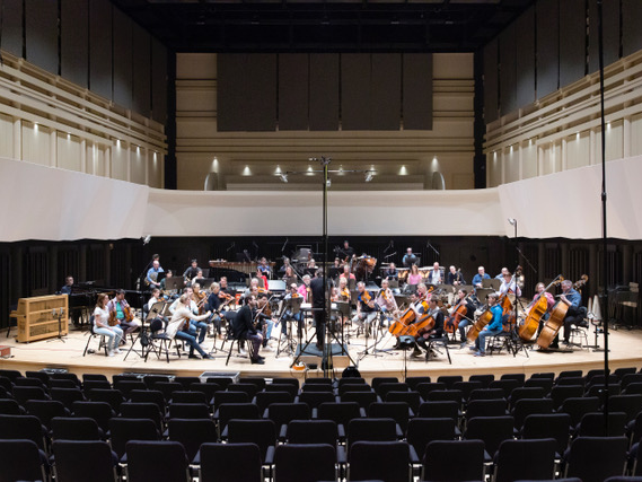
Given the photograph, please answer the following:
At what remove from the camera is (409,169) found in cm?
2755

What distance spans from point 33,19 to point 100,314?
949 centimetres

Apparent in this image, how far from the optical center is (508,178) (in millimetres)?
24508

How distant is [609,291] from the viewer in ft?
51.7

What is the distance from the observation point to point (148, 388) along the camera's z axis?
8.04m

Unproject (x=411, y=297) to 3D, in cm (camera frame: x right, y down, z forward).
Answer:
(194, 121, 1286)

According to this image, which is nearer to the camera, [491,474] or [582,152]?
[491,474]

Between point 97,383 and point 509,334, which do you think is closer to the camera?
point 97,383

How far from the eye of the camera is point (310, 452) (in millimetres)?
4334

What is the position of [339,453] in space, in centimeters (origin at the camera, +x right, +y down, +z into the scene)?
(16, 183, 519)

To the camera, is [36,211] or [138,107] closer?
[36,211]

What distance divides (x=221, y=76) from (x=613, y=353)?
2015cm

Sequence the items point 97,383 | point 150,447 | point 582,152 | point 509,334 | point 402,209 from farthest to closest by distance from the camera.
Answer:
1. point 402,209
2. point 582,152
3. point 509,334
4. point 97,383
5. point 150,447

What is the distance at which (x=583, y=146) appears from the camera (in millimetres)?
18761

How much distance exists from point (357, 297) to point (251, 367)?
3.26 m

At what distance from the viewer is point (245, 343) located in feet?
46.1

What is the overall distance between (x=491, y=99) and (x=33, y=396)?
23.0 meters

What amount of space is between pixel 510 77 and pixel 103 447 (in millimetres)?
22868

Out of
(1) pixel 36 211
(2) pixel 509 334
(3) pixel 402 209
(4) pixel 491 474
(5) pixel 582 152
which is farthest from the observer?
(3) pixel 402 209

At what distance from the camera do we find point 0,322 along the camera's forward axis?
16.6 m

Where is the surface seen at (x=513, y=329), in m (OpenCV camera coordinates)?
(4.06, 1.85, 12.56)

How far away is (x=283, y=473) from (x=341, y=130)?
934 inches

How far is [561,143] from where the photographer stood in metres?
20.3
